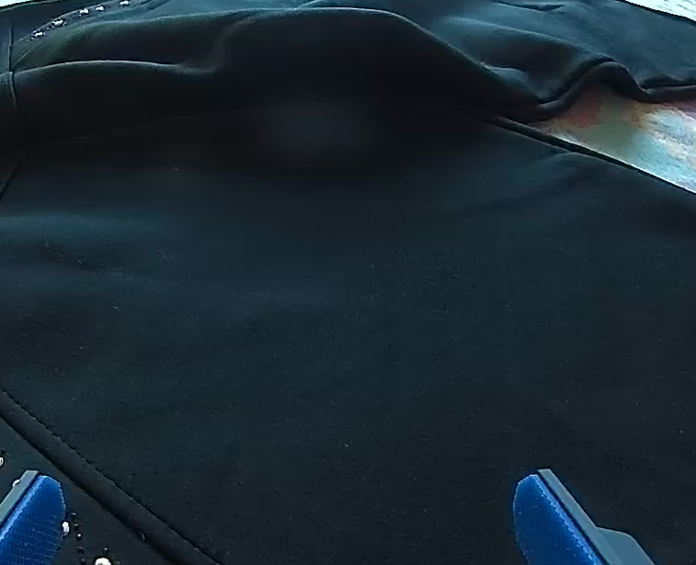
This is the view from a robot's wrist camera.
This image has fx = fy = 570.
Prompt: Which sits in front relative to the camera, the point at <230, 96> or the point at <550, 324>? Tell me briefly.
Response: The point at <550, 324> is closer to the camera.

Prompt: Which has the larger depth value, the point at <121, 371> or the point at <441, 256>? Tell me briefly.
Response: I think the point at <441, 256>.

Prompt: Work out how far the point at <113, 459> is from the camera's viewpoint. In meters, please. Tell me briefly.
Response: 0.182 metres or so.

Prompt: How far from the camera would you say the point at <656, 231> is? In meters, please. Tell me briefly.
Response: It's roughly 0.301 metres from the lens.

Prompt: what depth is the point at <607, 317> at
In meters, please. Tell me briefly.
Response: Around 0.258 metres.

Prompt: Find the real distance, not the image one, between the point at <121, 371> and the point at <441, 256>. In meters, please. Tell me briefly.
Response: Best guess: 0.154 metres.

